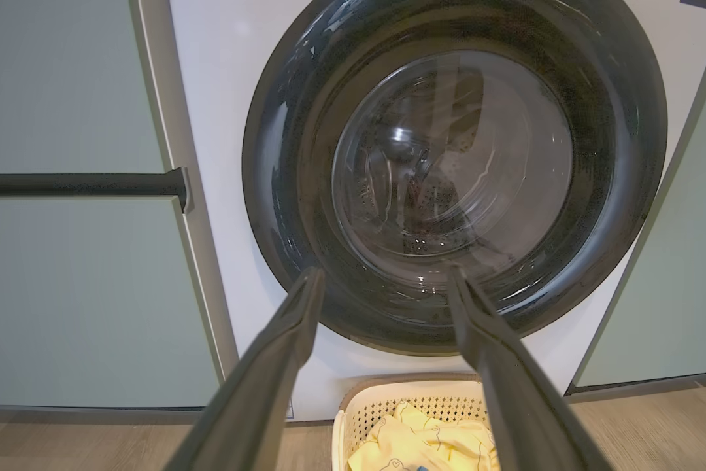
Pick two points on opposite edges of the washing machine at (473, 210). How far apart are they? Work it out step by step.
True size ≈ 52.7 cm
Edges: (208, 210), (648, 210)
Apparent size = 648 - 208 = 440 px
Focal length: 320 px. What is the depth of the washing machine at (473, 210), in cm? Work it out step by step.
Distance from the camera = focal length * true size / apparent size = 320 * 52.7 / 440 = 38.3 cm
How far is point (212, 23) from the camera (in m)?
0.296
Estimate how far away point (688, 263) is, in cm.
49.0
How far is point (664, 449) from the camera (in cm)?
58.1
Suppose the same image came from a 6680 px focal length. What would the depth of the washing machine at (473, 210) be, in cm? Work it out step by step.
Distance from the camera = focal length * true size / apparent size = 6680 * 52.7 / 440 = 800.1 cm
